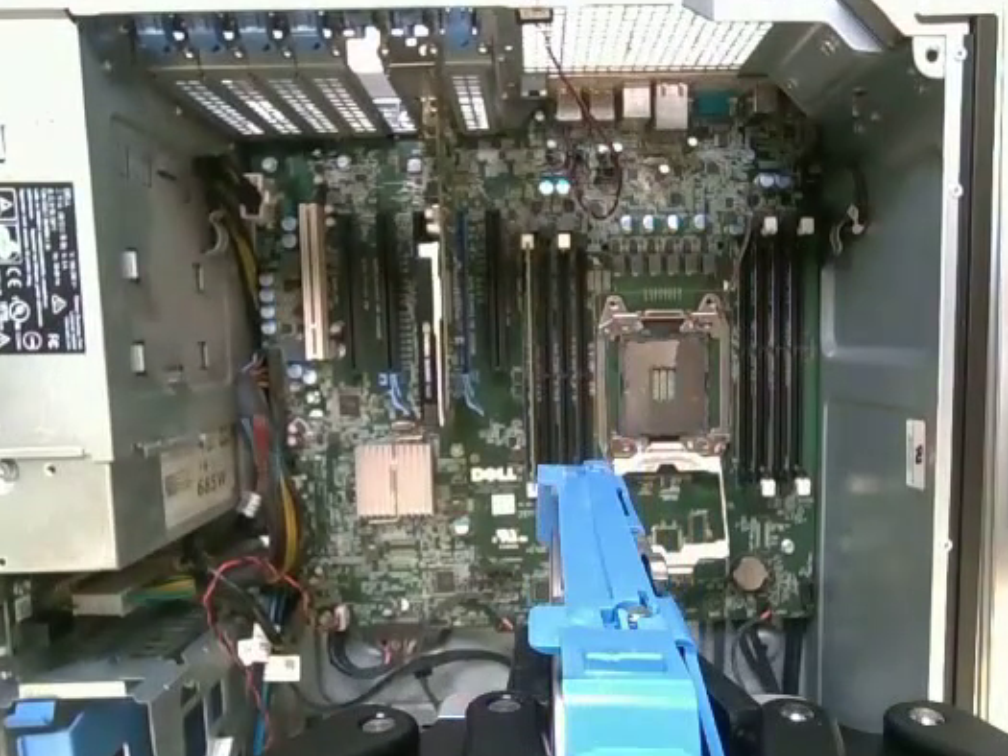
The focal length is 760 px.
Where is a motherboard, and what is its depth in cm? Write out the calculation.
Location: (559, 292)
Edge pixels: (282, 382), (815, 351)
Span in the image = √((815 − 282)² + (382 − 351)²) = 534 px
Physical span ≈ 31.2 cm
Distance = focal length × physical span ÷ span in the image = 760 × 31.2 ÷ 534 = 44.4 cm
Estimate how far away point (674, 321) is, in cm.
44.3
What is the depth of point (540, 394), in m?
0.443
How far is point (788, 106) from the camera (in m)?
0.430
